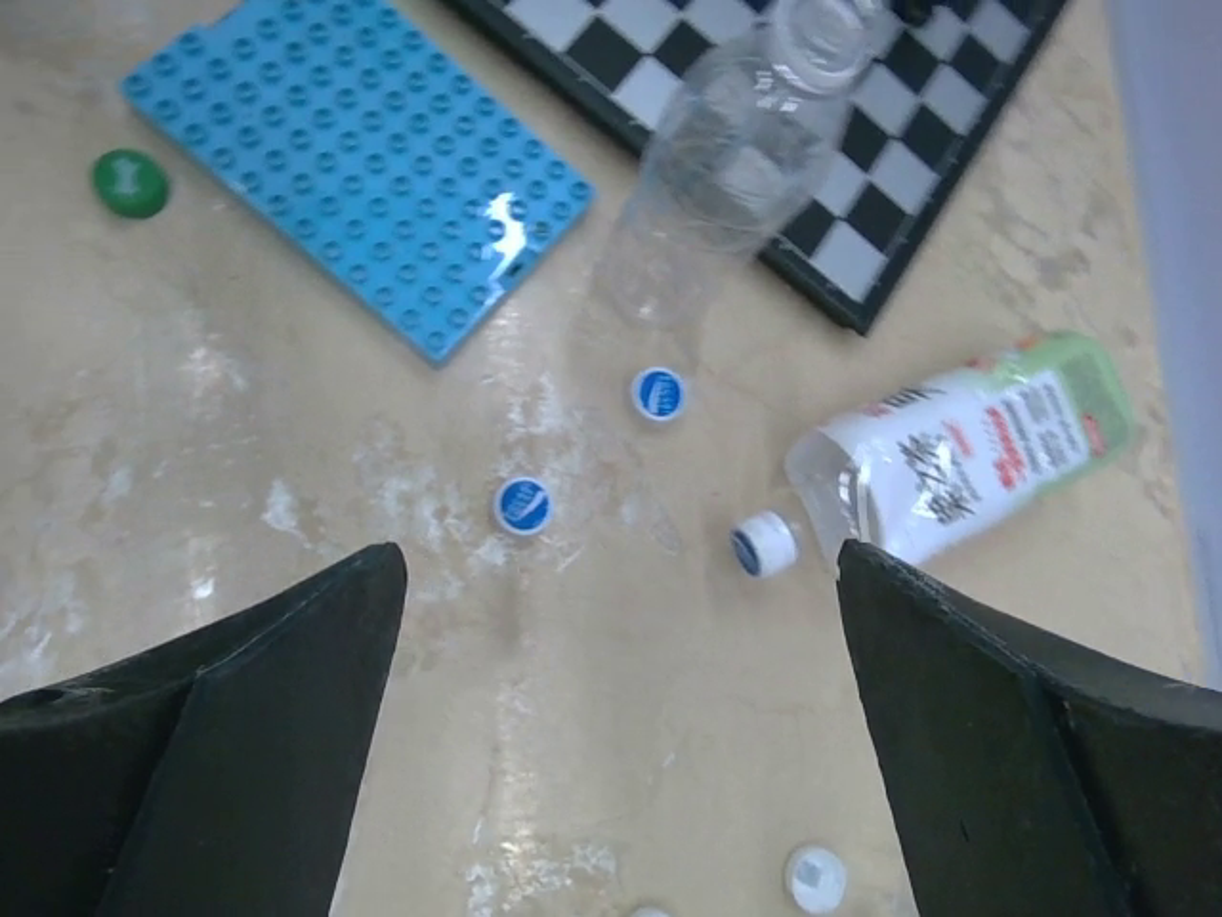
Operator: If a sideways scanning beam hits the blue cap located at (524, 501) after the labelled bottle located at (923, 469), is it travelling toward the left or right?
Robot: Left.
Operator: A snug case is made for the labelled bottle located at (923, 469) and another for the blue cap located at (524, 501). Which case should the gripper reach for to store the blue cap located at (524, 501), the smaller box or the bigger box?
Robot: The smaller box.
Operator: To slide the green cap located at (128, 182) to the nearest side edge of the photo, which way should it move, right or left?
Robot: Left.
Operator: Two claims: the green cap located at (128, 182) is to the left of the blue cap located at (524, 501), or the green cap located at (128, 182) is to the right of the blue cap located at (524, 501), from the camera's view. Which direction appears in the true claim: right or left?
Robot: Left.
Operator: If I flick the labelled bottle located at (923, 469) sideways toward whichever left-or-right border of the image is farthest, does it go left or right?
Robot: Left.
